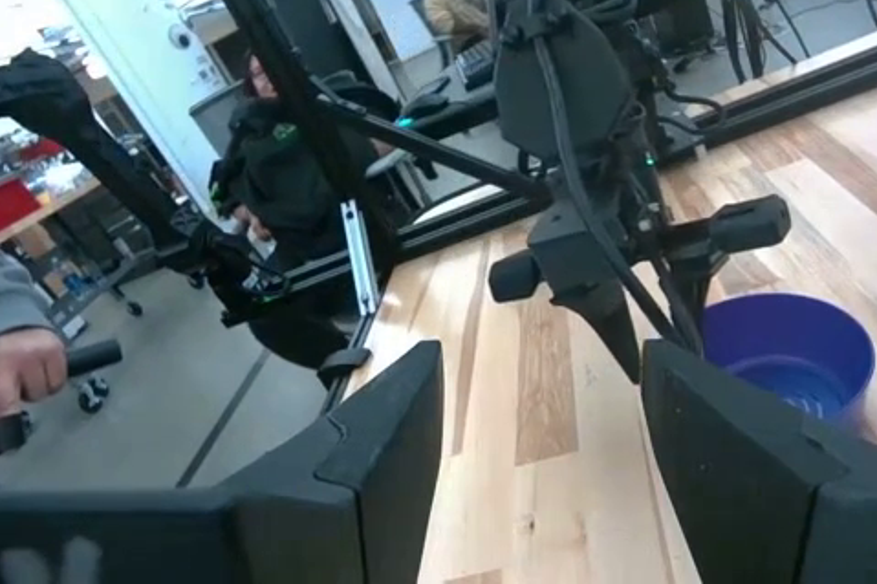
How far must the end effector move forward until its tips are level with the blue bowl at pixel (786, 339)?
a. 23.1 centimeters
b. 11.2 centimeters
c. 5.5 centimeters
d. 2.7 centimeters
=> a.
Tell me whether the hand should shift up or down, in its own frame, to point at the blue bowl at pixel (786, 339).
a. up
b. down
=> b.
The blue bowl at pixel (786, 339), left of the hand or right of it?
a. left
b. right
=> b.
